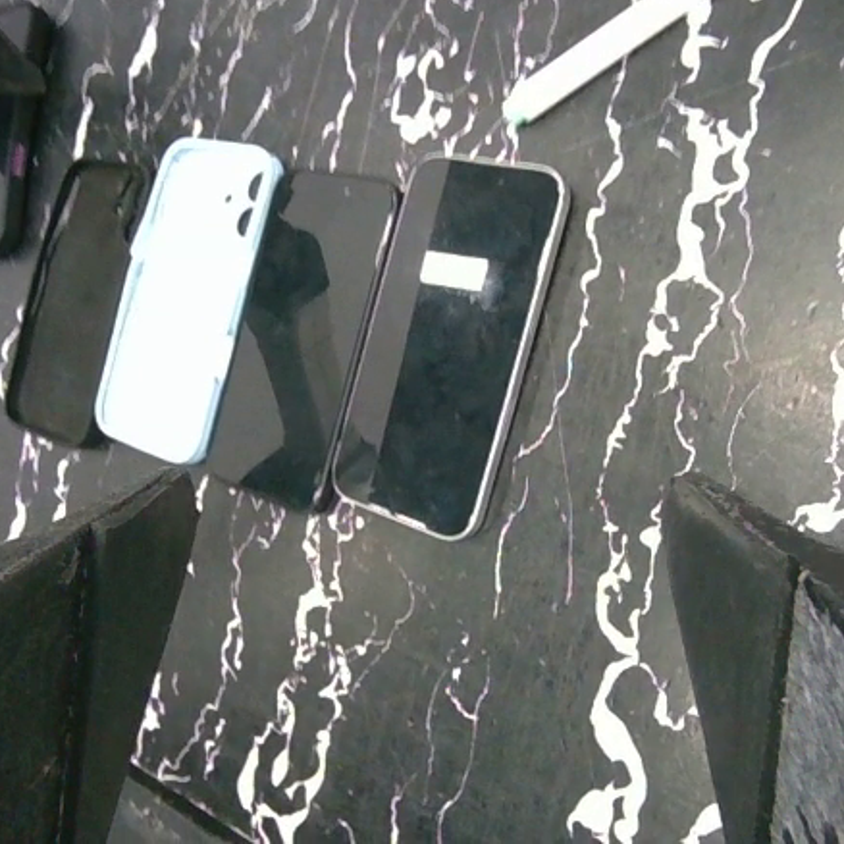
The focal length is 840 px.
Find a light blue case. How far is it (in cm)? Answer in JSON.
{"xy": [218, 178], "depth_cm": 40.6}
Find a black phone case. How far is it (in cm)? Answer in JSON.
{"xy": [78, 284], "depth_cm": 44.6}
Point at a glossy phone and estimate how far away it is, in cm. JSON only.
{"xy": [486, 209], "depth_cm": 32.8}
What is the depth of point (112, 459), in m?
0.423
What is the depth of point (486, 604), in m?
0.317
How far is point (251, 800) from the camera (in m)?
0.357
